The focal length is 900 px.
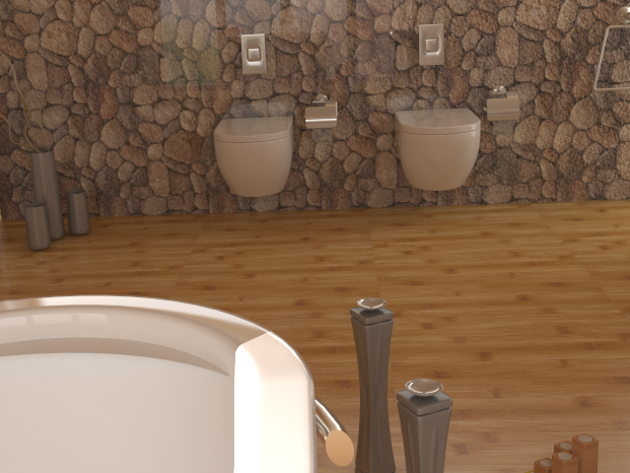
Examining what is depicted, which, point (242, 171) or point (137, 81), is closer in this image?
point (242, 171)

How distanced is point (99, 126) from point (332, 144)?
122 cm

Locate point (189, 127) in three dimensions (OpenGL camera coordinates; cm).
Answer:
(-65, 57, -462)

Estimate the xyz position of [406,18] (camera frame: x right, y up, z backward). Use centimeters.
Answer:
(45, 107, -445)

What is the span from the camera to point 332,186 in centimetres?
471

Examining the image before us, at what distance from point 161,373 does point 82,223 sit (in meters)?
3.05

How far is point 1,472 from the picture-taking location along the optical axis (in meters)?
1.59

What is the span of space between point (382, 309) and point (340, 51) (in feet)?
8.49

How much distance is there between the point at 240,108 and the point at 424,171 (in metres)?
1.01

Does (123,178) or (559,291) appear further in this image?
(123,178)

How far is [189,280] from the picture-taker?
3.77 metres

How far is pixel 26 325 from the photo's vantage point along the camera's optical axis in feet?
5.16

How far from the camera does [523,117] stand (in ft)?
15.1

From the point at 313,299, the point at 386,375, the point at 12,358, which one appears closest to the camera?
the point at 12,358

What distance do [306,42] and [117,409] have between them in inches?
125

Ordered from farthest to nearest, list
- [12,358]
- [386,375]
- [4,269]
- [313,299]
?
[4,269] → [313,299] → [386,375] → [12,358]

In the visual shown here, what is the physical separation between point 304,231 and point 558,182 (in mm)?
1337

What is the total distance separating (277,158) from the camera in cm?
421

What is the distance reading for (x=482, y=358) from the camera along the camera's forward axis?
2.96m

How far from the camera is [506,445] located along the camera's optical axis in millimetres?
2450

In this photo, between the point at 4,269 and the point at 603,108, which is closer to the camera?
the point at 4,269

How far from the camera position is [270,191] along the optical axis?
437 cm

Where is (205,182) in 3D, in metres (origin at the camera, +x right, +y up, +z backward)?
(-0.58, 0.29, -4.71)
